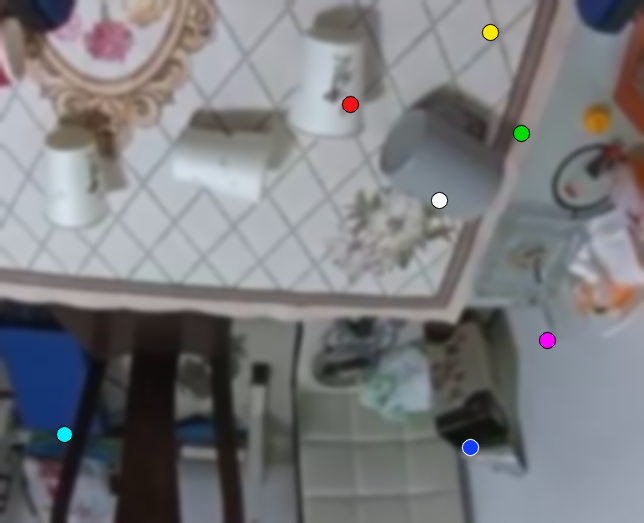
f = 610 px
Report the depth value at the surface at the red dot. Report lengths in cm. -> 53.0 centimetres.
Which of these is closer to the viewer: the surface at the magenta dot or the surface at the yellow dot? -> The surface at the yellow dot.
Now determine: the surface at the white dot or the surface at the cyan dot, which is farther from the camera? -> The surface at the cyan dot.
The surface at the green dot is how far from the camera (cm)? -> 63.1 centimetres.
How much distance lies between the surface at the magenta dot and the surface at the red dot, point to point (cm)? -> 74.9 centimetres.
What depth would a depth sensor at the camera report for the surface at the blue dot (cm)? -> 119.2 centimetres.
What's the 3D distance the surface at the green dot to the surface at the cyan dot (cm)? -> 186.5 centimetres.
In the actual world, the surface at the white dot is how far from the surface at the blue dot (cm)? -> 76.8 centimetres.
